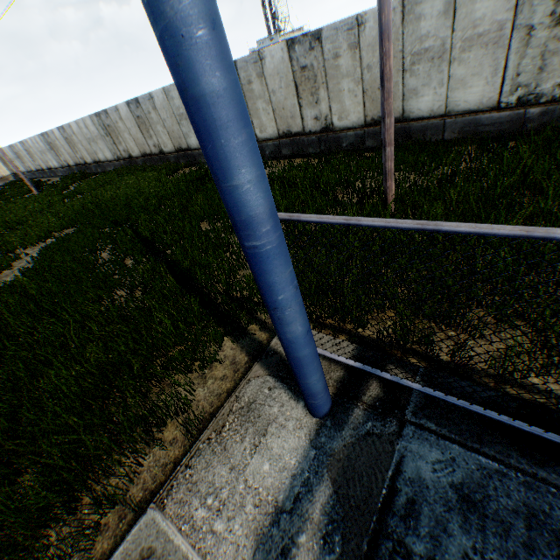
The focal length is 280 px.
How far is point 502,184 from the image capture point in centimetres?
542

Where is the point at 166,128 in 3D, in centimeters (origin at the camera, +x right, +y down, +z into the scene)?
(-611, -819, 1510)

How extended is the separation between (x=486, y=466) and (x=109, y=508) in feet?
13.0

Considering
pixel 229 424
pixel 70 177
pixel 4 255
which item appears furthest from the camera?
pixel 70 177

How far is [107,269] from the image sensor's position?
827cm

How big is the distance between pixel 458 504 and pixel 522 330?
7.70ft

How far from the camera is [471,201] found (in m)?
5.46

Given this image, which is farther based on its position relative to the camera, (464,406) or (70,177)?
(70,177)

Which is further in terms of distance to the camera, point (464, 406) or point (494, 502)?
point (464, 406)

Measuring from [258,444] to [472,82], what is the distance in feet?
32.6

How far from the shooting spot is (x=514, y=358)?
3.02 m

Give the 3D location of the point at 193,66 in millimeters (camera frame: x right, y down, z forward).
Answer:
(-372, -923, 1208)

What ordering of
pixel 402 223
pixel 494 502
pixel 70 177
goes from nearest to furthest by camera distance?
1. pixel 402 223
2. pixel 494 502
3. pixel 70 177

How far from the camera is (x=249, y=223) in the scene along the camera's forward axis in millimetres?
1673

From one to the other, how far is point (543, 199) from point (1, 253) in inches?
713

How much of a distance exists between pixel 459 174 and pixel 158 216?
922 cm

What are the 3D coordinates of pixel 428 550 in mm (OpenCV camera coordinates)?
(1165, 2127, 2199)

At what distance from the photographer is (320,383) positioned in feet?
9.23

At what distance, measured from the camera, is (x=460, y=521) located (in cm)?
228

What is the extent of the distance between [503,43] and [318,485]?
32.9ft

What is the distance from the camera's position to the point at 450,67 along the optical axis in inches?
297

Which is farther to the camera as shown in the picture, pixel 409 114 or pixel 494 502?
pixel 409 114

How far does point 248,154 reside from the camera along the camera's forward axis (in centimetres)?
147
